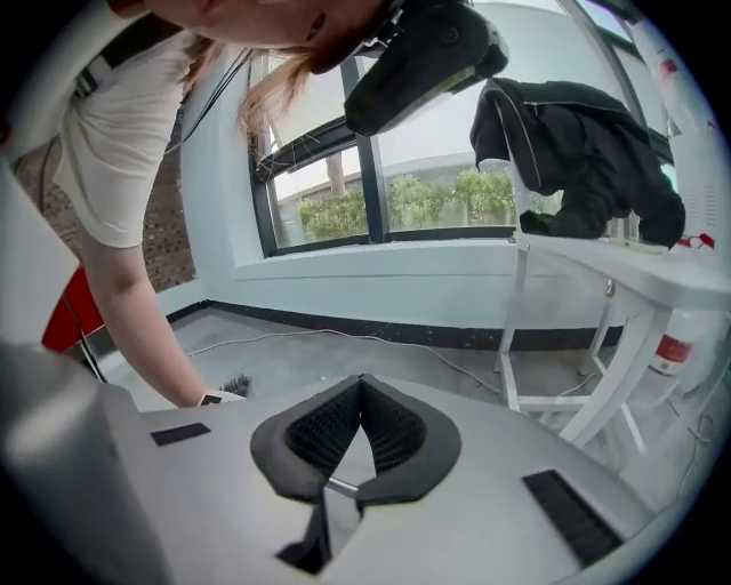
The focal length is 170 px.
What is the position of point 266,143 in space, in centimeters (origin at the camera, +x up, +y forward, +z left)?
(118.7, 103.8, 80.2)

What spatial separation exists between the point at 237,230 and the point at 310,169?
0.655m

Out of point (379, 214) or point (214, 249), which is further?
point (214, 249)

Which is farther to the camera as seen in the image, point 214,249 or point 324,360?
point 214,249

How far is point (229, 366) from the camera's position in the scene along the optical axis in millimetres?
605

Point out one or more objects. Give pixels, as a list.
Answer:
- black-framed window (388,193)
- black jacket (583,159)

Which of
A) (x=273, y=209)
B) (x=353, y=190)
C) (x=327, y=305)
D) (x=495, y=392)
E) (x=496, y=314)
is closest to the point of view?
(x=495, y=392)

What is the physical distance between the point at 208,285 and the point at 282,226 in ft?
3.482

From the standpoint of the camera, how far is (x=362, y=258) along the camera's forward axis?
62.1cm

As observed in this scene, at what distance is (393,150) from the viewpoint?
0.731 m

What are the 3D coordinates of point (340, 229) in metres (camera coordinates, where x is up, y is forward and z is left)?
(0.371, 1.036, 0.149)

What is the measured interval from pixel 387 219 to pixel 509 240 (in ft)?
1.851

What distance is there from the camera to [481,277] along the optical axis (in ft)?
1.572

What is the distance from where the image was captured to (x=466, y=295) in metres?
0.518

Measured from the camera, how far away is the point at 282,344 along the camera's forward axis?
750 mm

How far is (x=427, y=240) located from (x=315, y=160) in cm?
87.1

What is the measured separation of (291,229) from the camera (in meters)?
1.211

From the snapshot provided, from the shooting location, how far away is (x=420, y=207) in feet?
2.613
